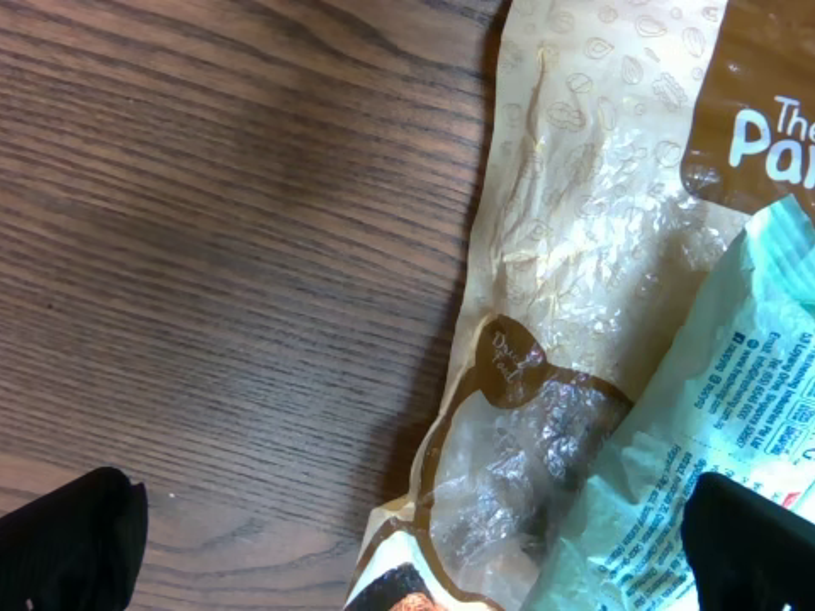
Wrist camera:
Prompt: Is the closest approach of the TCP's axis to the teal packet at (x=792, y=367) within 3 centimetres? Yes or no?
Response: No.

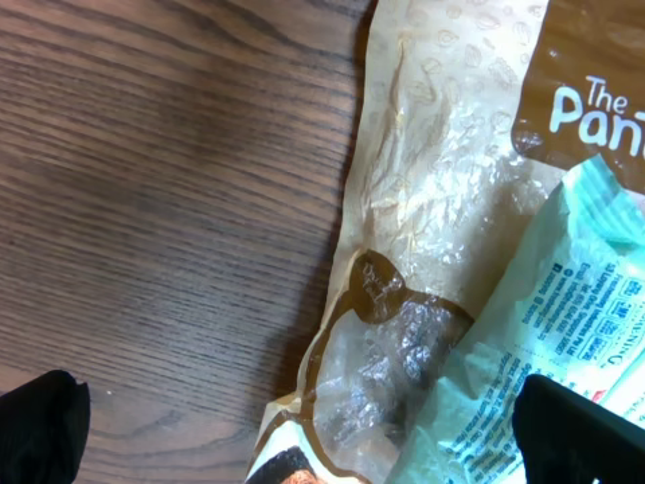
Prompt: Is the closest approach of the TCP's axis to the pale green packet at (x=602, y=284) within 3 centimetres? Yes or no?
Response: No.

